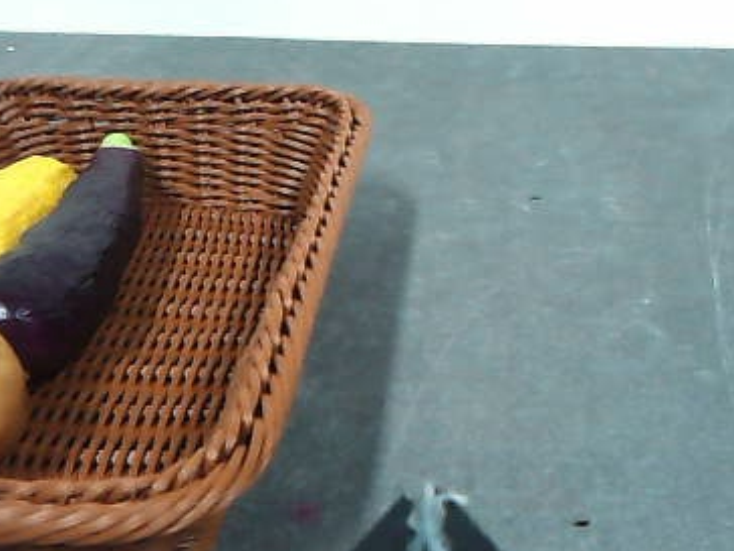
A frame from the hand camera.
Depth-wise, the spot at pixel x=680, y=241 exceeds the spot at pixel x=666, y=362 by 9 centimetres.
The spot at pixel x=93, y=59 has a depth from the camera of 70 centimetres.
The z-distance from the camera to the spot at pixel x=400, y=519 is 11 centimetres.
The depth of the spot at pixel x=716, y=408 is 33 centimetres.
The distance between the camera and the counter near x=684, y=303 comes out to 40 centimetres.
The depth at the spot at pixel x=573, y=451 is 32 centimetres.
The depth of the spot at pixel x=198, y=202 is 46 centimetres.
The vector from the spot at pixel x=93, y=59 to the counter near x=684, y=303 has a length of 49 centimetres.
